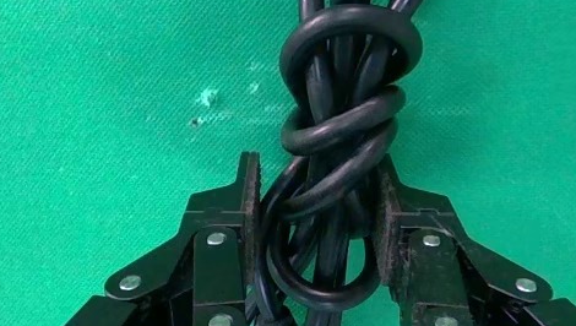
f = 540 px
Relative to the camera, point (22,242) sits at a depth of two hundred three millimetres.
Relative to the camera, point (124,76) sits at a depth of one hundred eighty-two millimetres.
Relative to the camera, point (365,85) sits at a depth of one hundred thirty-five millimetres.
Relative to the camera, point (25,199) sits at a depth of one hundred ninety-eight millimetres.
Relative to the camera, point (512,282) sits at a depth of one hundred eleven millimetres.
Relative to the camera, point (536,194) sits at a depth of one hundred seventy-eight millimetres.
